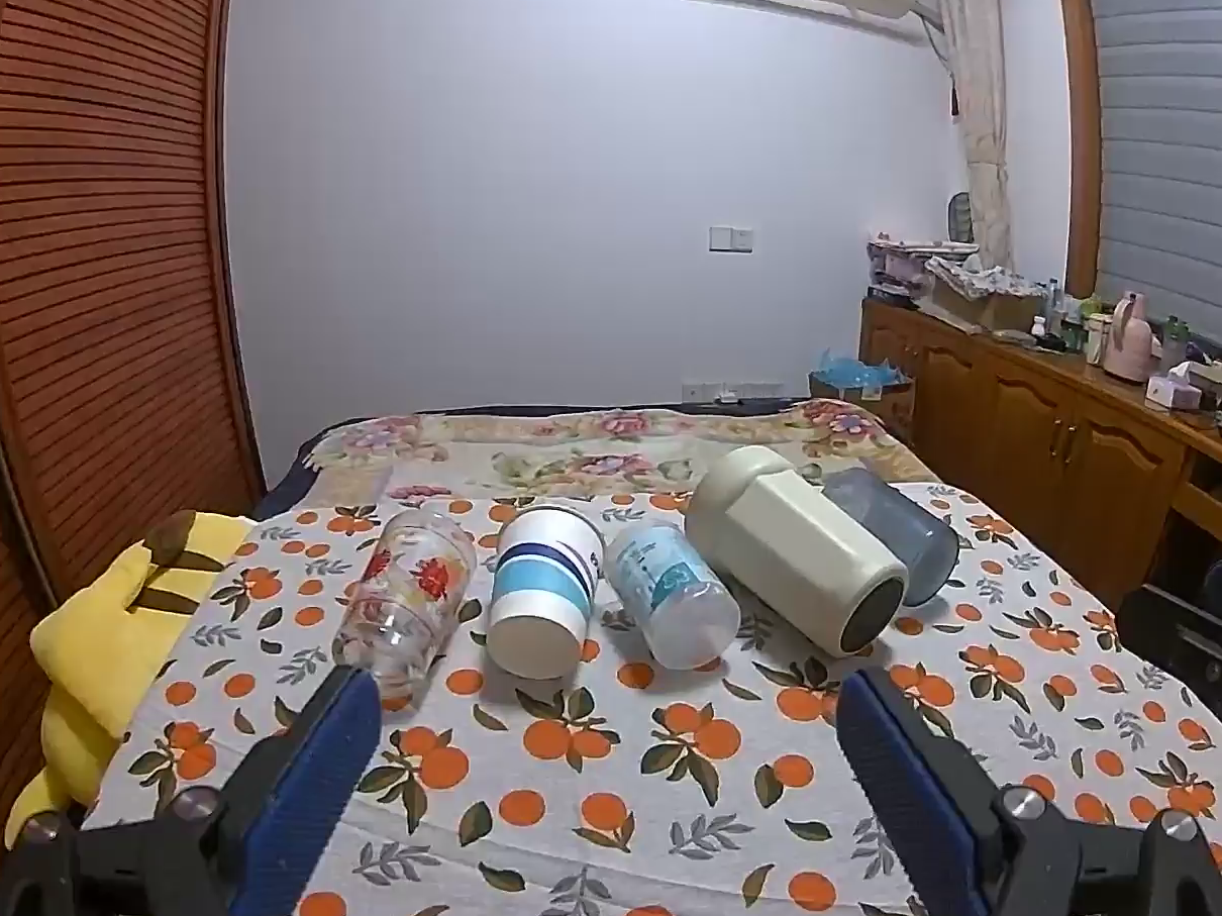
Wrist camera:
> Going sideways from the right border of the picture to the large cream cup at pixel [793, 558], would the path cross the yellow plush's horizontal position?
no
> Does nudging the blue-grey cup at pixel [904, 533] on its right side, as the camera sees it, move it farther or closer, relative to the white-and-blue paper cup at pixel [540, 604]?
closer
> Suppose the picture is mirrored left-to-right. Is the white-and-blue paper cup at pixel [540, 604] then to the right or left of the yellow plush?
left
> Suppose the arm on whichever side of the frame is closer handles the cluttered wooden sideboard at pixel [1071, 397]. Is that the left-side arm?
no
